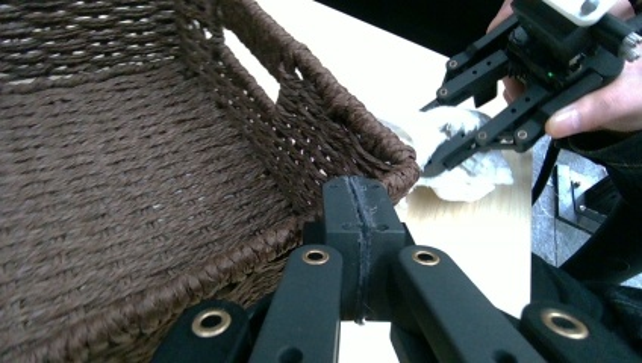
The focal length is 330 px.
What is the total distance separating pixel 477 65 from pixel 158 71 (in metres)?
0.26

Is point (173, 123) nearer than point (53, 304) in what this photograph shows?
No

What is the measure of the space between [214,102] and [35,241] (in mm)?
158

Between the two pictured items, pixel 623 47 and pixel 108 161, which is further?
pixel 108 161

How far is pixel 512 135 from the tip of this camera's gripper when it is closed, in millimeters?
150

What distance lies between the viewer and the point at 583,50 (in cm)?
17.9

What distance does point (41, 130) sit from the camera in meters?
0.23

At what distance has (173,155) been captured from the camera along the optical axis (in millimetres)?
247

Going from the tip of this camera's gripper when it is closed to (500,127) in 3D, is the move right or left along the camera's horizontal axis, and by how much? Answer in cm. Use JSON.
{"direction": "right", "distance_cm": 10.4}

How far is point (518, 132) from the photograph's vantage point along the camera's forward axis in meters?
0.20

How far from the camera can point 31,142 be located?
0.23m

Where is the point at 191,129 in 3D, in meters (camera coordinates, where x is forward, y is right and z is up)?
(0.264, -0.104, 0.042)

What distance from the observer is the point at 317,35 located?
401 millimetres

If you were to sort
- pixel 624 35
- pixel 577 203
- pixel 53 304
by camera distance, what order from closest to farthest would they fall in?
pixel 624 35
pixel 53 304
pixel 577 203

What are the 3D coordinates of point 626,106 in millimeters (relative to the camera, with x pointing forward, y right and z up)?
(187, 174, 43)

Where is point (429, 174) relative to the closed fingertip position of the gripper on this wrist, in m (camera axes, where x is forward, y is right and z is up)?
(0.120, 0.067, 0.012)

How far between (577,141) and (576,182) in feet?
4.54

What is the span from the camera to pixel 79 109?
0.25 meters

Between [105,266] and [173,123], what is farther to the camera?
[173,123]

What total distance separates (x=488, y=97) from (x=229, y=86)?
0.21m

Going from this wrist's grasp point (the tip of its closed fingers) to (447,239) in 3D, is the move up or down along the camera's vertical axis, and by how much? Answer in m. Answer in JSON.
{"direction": "down", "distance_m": 0.039}

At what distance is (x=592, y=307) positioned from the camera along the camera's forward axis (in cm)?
33.8

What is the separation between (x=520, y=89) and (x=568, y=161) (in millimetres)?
1571

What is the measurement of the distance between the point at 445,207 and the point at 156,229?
0.22 meters

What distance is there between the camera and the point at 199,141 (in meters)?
0.26

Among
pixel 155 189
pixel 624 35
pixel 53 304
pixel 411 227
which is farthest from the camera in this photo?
pixel 411 227

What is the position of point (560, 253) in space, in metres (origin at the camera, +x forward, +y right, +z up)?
(1.137, 0.836, -0.250)
